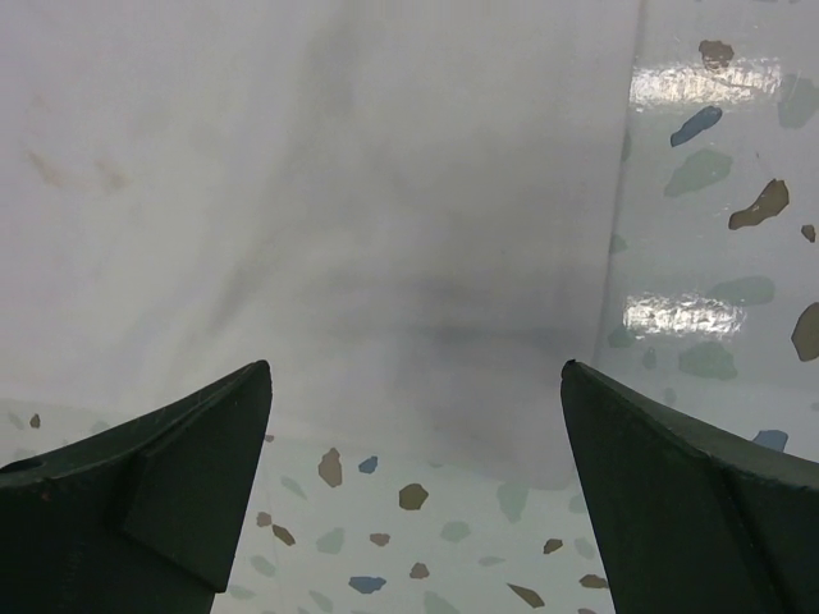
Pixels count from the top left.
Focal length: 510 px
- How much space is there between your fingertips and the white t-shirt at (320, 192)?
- 3.4 inches.
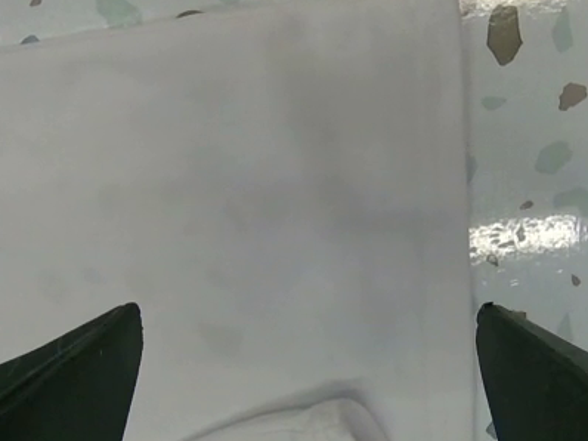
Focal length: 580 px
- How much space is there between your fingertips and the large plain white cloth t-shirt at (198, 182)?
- 4.4 inches.
